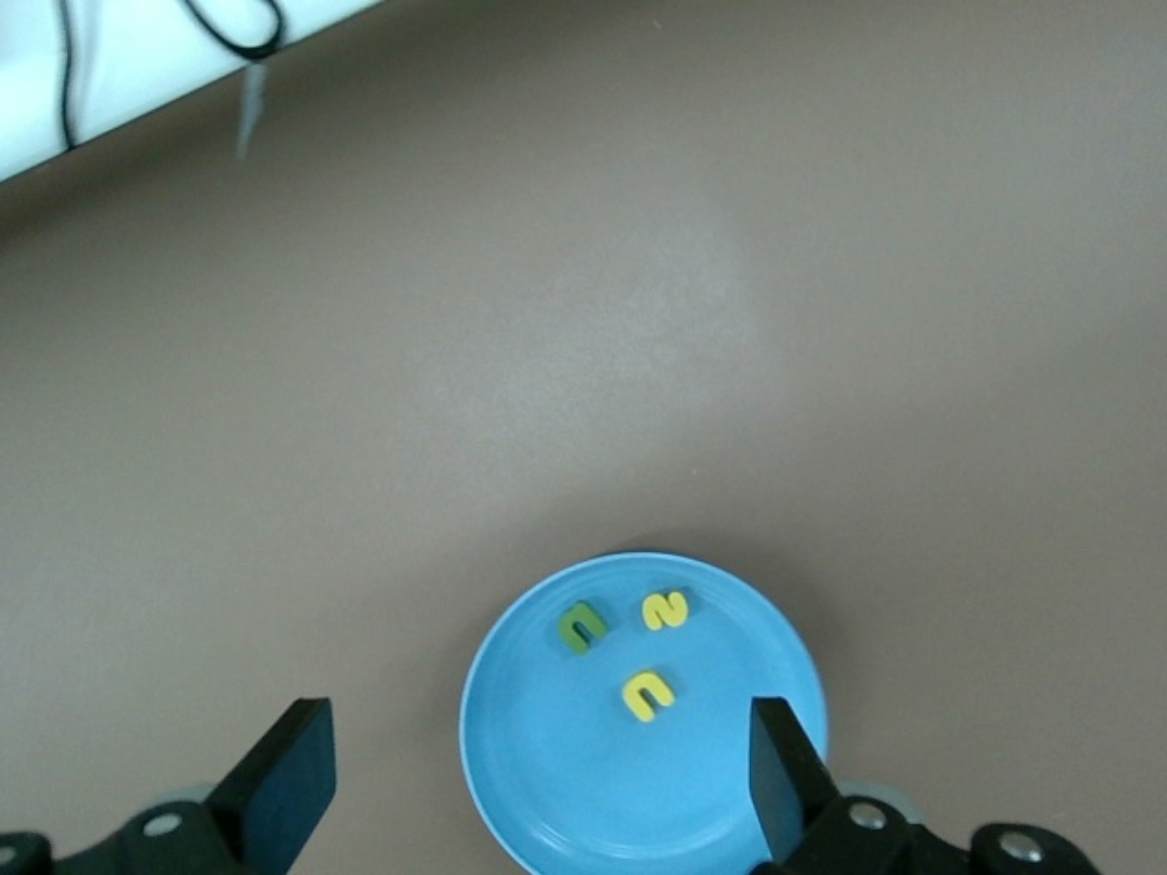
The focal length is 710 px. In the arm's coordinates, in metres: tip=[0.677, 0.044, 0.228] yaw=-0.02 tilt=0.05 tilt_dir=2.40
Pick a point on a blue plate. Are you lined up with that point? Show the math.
Blue plate: at (547, 766)
Spot straight below the gripper: (589, 532)
Error right in the image ≈ -0.025 m
Error up in the image ≈ -0.132 m
Image right, in the arm's axes = (cos(yaw), sin(yaw)) = (cos(-0.02), sin(-0.02)) = (1.000, -0.020)
Image up, in the arm's axes = (-sin(yaw), cos(yaw)) = (0.020, 1.000)
Move = error right × image right + error up × image up = -0.025 × (1.000, -0.020) + (-0.132) × (0.020, 1.000) = (-0.028, -0.132) m
New position = tip + move = (0.677, 0.044) + (-0.028, -0.132) = (0.649, -0.088) m
Distance to move = √((-0.028)² + (-0.132)²) = 0.135 m
Lined up (within 0.02 m)? 0.135 ≥ 0.02, so no
